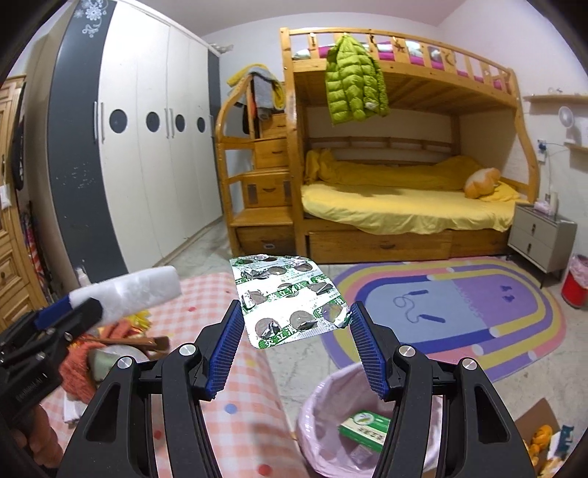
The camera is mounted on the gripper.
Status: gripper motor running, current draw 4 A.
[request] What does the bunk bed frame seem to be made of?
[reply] Wood
[request] depth from camera for the point located at (323, 433)
Roughly is fine.
[reply] Somewhere near 38 centimeters.
[request] Using depth, how far is the green box located at (363, 430) from the used silver-green pill blister sheet located at (289, 298)? Roughly is fine.
[reply] About 47 centimeters.
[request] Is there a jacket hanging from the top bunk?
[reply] Yes, a puffy jacket is hanging there.
[request] does the camera sit more than 20 centimeters from the used silver-green pill blister sheet located at (289, 298)
Yes or no?
[reply] no
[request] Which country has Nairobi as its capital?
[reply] Nairobi is the capital of Kenya.
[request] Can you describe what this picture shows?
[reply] A black robotic gripper holds a used blister sheet in a bedroom with a bunk bed, a wardrobe and a table covered with a checked cloth.
[request] distance from camera to the point at (432, 366)? Roughly is fine.
[reply] 6 centimeters from the camera.
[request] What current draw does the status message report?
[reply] 4 A
